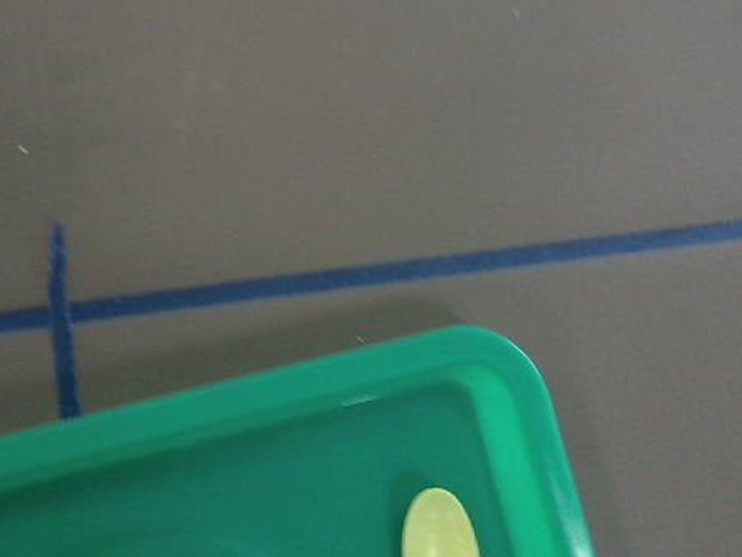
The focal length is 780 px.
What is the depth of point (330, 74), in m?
0.386
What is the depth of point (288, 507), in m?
0.348
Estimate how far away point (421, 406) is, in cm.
36.0
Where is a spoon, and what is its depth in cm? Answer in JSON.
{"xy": [436, 537], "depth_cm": 34.9}
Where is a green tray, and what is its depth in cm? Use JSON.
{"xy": [298, 463], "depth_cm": 35.2}
